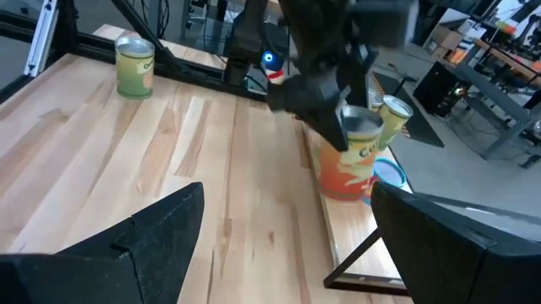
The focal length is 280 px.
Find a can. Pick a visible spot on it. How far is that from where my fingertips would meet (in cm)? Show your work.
Where the fingertips would meet: pixel (295, 197), depth ~ 10.9 cm
Can: pixel (133, 49), depth ~ 49.7 cm
Forward = object depth - fingertip depth = 49.7 - 10.9 = 38.8 cm
Right of the fingertips ~ -25.4 cm
Down from the fingertips ~ -20.2 cm
Straight-line distance = sqrt(forward**2 + right**2 + down**2) = sqrt(38.8**2 + (-25.4)**2 + (-20.2)**2) = 50.6 cm
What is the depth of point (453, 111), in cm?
343.0
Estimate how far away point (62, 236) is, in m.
0.33
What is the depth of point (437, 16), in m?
4.71
